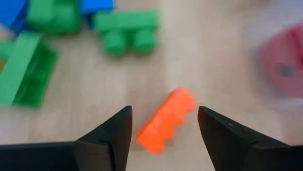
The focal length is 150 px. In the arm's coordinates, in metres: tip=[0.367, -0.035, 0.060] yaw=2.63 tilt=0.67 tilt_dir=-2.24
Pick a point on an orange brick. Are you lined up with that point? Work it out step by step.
Orange brick: pixel (165, 120)
Going straight down, the gripper lands at: (163, 115)
Offset right in the picture ≈ 0.002 m
Offset up in the picture ≈ -0.004 m
Picture right, in the arm's axes = (cos(yaw), sin(yaw)) = (cos(2.63), sin(2.63)) = (-0.872, 0.490)
Picture up, in the arm's axes = (-sin(yaw), cos(yaw)) = (-0.490, -0.872)
Move = offset right × picture right + offset up × picture up = 0.002 × (-0.872, 0.490) + (-0.004) × (-0.490, -0.872) = (0.000, 0.004) m
Goal = tip + move = (0.367, -0.035) + (0.000, 0.004) = (0.367, -0.031) m
Length of the move = √(0.000² + 0.004²) = 0.004 m
Lined up (within 0.02 m)? 0.004 < 0.02, so yes
